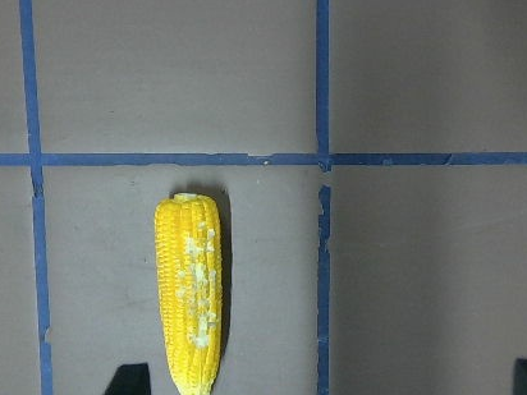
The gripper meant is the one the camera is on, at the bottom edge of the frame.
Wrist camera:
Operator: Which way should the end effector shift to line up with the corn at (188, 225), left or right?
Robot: Left.
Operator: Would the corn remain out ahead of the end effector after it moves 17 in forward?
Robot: No.
